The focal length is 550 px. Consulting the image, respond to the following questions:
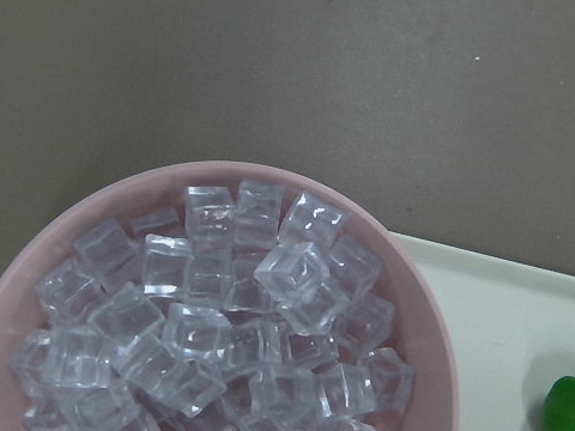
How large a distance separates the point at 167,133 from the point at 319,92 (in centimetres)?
10.3

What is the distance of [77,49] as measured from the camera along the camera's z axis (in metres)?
0.369

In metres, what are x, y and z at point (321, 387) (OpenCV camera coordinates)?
(0.016, 0.082, 0.260)

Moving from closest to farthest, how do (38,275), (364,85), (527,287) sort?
(38,275), (527,287), (364,85)

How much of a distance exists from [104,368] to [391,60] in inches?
10.54

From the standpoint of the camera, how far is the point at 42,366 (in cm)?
24.3

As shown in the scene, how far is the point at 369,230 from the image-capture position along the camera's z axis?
0.814 ft

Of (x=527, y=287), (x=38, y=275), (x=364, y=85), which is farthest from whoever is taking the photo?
(x=364, y=85)

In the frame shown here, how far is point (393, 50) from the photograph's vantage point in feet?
1.258

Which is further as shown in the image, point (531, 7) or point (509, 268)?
point (531, 7)

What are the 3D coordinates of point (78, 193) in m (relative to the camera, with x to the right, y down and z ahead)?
(-0.127, -0.013, 0.344)

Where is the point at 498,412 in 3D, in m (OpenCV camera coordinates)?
(0.126, 0.117, 0.320)

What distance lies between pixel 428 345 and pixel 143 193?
0.479 feet

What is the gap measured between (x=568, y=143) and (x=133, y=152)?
0.289m

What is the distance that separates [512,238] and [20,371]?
288mm

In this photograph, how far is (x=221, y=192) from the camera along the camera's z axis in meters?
0.258

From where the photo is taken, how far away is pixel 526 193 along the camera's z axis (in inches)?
14.22

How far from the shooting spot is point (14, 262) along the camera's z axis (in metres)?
0.231

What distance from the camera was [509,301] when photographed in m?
0.338

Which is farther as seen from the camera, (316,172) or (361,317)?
(316,172)

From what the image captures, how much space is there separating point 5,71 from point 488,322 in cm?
34.1

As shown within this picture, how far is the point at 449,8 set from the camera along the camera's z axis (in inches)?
15.55

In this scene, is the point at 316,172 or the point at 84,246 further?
the point at 316,172
